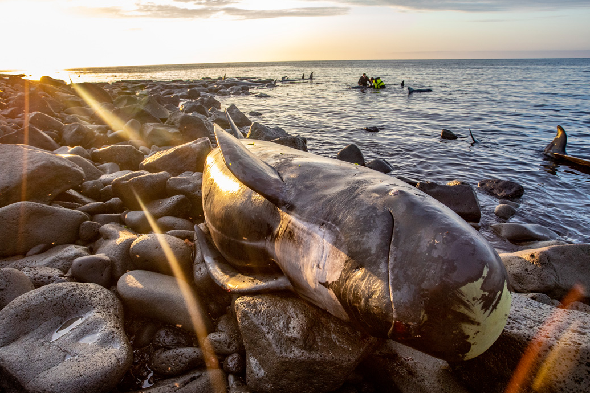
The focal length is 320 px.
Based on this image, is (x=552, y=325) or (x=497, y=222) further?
(x=497, y=222)

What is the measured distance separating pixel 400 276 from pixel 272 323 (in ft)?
3.66

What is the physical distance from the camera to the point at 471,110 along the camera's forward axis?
18.4m

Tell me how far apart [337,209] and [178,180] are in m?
3.07

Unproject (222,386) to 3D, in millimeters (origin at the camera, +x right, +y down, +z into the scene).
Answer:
(-555, 1454, 2463)

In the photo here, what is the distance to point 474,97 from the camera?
24324 millimetres

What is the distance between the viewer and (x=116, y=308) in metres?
2.79

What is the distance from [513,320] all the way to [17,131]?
868 centimetres

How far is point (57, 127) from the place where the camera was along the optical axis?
8601 millimetres

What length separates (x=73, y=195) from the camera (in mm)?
4630

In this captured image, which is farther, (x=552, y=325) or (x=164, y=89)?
(x=164, y=89)

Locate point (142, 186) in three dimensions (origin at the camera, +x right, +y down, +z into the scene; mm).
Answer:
(-2137, -142, 4486)

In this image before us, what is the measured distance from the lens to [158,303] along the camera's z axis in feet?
9.43

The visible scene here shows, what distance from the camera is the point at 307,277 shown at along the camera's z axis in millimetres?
2319

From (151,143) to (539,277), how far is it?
8.38m

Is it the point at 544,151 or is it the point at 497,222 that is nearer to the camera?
the point at 497,222

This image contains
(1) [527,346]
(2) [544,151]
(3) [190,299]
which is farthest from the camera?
(2) [544,151]

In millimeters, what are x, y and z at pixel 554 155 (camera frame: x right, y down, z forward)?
(7776, -1241, 9712)

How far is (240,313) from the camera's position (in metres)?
2.49

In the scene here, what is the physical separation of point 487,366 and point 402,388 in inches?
23.0

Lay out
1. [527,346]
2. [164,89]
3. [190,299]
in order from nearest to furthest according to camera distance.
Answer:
[527,346], [190,299], [164,89]

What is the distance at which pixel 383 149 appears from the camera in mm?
10566

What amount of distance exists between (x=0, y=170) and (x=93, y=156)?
8.59 ft
